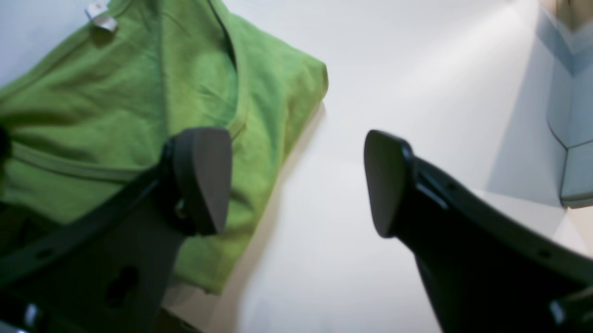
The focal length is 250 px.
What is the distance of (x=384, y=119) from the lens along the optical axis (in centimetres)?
28.5

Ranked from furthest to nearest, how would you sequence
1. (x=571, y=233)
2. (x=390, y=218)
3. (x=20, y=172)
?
1. (x=571, y=233)
2. (x=20, y=172)
3. (x=390, y=218)

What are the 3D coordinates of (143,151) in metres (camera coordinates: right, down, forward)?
(-0.105, -0.011, 0.173)

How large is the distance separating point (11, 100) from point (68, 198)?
7.3 centimetres

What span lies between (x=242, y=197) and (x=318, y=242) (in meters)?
0.090

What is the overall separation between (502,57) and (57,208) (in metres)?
0.575

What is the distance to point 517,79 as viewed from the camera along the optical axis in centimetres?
40.5

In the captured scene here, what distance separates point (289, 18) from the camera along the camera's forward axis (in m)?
0.272

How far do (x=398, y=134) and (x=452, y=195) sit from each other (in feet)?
0.781

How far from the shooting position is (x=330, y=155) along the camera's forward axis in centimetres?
25.0

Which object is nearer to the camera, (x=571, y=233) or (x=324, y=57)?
(x=324, y=57)

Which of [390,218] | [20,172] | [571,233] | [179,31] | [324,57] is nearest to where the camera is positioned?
[390,218]

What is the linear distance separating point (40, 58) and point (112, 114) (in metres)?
0.074

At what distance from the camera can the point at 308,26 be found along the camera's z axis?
0.916 ft

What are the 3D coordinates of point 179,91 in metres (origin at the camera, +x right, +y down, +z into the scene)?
(-0.084, -0.053, 0.180)

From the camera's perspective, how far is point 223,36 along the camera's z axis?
0.196 m

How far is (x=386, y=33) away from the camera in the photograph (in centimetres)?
32.1

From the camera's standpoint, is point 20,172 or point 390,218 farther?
point 20,172

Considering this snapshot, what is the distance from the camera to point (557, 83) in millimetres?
450

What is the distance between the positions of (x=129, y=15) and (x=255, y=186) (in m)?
0.159

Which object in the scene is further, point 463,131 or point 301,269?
point 463,131

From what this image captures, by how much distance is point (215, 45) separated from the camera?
0.197m

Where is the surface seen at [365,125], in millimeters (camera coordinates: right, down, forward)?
(74, -45, 274)
